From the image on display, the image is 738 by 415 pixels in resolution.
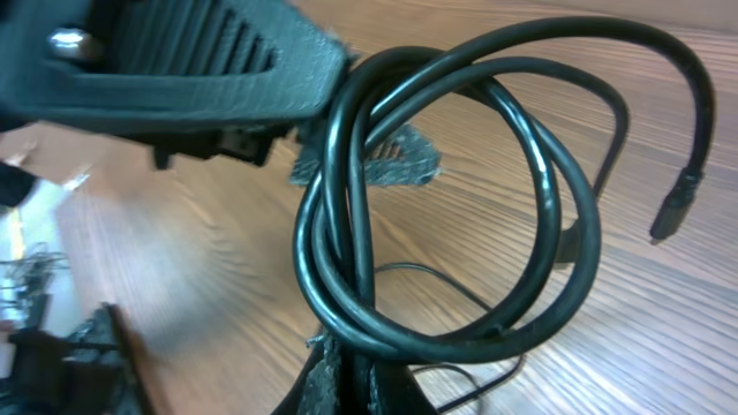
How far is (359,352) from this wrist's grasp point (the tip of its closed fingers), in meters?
0.021

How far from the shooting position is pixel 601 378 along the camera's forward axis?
0.301 m

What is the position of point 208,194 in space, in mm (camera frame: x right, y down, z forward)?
(-262, -19, 621)

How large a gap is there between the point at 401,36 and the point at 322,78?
1.928 ft

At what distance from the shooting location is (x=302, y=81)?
81 millimetres

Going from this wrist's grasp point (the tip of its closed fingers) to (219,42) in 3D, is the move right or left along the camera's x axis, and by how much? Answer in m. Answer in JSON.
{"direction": "left", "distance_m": 0.034}

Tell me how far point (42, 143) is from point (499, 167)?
0.881 metres

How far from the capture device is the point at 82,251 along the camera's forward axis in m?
0.697

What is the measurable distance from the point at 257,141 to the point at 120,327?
0.526 m

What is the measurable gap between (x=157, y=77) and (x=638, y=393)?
0.372 meters

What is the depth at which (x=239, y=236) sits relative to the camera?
544 mm

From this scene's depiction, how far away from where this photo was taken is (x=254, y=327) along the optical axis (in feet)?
1.510

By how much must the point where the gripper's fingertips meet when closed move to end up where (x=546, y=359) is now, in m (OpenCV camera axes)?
(0.156, 0.098, 0.228)

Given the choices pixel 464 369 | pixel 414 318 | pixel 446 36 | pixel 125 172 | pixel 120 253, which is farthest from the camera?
pixel 125 172

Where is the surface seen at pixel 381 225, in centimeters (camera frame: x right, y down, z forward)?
(1.8, 2.4, 45.4)

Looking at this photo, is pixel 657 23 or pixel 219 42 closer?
pixel 219 42

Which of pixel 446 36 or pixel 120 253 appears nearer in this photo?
pixel 446 36

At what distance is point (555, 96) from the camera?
0.440 meters

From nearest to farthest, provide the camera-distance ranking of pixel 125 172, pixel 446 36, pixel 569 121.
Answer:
pixel 569 121 < pixel 446 36 < pixel 125 172

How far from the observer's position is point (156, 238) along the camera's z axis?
62.3 centimetres

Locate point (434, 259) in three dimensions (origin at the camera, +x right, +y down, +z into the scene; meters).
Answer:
(0.074, 0.059, 0.407)

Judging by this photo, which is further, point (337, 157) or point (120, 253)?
point (120, 253)

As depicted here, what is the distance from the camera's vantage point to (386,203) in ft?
1.528

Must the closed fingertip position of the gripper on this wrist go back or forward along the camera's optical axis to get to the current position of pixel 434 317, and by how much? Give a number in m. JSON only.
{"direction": "forward", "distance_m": 0.283}

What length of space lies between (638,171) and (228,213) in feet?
1.722

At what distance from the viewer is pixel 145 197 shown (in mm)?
692

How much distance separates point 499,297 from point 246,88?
1.112 ft
